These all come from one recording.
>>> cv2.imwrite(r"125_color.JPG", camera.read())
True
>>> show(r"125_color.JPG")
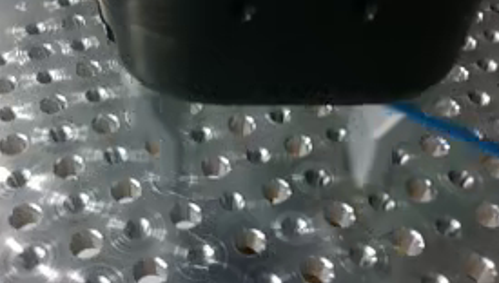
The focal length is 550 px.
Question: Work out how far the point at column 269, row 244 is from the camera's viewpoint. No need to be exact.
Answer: Roughly 155 millimeters.

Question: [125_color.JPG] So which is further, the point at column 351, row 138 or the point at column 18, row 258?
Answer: The point at column 351, row 138.

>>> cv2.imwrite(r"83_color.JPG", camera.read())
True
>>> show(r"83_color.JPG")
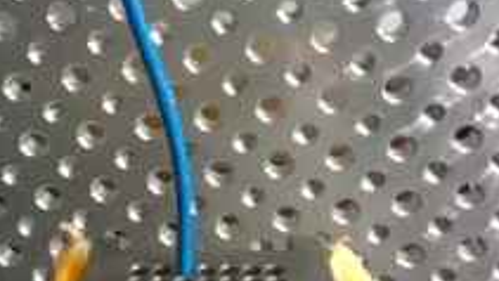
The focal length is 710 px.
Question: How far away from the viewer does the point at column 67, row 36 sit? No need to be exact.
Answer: Roughly 223 millimeters.

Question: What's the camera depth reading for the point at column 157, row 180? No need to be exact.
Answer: Roughly 245 millimeters.

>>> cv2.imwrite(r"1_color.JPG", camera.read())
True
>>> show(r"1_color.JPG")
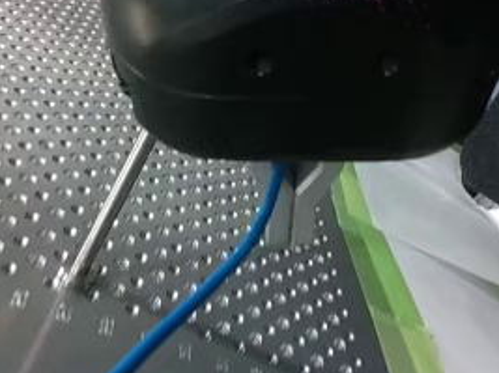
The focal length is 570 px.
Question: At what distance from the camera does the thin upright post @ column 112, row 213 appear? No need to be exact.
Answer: Roughly 255 millimeters.

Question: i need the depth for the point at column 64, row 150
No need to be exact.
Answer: Roughly 355 millimeters.

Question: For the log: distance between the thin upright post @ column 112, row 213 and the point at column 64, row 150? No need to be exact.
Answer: Roughly 118 millimeters.

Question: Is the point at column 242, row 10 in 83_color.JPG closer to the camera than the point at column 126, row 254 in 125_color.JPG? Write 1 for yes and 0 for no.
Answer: 0

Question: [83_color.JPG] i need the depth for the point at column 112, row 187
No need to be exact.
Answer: Roughly 244 millimeters.

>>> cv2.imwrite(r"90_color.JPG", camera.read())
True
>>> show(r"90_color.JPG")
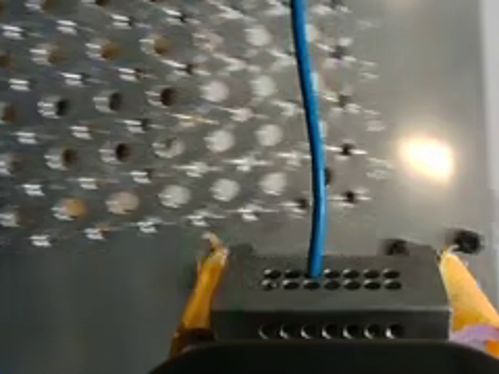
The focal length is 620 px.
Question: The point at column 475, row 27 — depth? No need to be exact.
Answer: Roughly 250 millimeters.

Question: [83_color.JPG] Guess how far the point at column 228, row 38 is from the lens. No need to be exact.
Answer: Roughly 224 millimeters.

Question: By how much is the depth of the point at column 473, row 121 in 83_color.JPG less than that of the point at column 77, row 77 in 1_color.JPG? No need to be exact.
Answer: 207 millimeters.

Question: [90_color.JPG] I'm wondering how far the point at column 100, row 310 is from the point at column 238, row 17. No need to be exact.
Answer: Roughly 127 millimeters.

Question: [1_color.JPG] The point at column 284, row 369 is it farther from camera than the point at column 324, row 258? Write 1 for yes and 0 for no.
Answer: 0

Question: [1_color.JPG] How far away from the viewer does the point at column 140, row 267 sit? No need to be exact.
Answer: Roughly 303 millimeters.

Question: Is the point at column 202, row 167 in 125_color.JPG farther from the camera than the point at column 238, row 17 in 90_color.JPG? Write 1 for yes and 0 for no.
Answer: 0

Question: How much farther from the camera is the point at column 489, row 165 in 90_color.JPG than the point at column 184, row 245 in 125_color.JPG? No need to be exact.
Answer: 102 millimeters.

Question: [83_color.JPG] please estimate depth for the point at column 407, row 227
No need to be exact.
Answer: Roughly 246 millimeters.

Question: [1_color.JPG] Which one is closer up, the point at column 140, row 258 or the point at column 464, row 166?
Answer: The point at column 140, row 258.

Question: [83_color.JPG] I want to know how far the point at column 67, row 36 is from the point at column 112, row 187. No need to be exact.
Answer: Roughly 54 millimeters.

